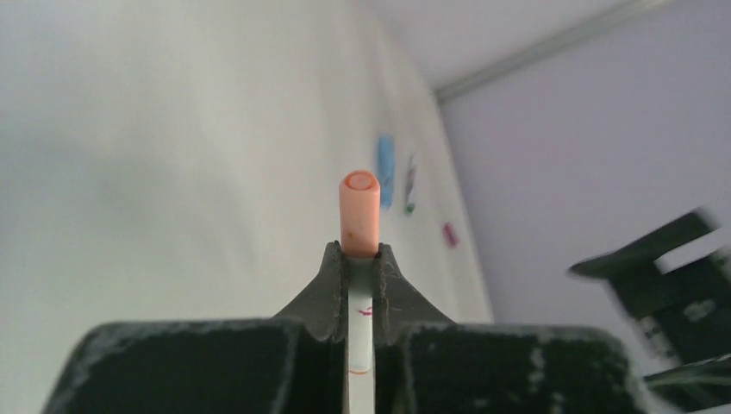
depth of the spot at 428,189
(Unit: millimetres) About 639 millimetres.
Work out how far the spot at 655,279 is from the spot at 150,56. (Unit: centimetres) About 43.3 centimetres.
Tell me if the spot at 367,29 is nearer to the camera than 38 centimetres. No.
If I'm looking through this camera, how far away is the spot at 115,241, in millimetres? About 174 millimetres.
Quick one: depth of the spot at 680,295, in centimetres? About 31.7 centimetres.
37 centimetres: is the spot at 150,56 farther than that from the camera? No.
